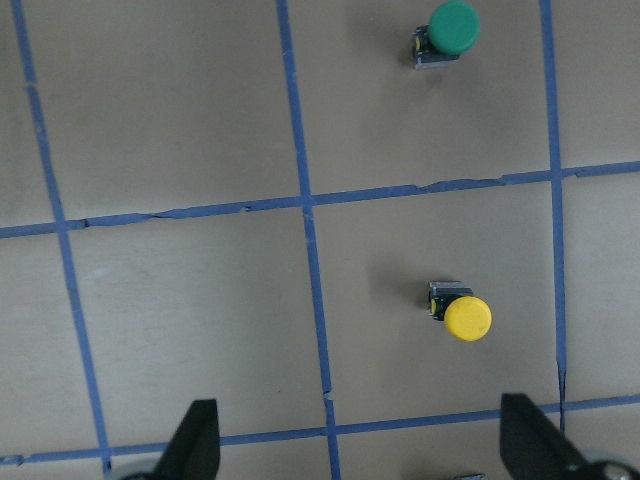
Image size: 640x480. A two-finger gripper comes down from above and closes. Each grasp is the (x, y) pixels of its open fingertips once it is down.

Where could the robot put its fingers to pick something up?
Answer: [[433, 330], [484, 286]]

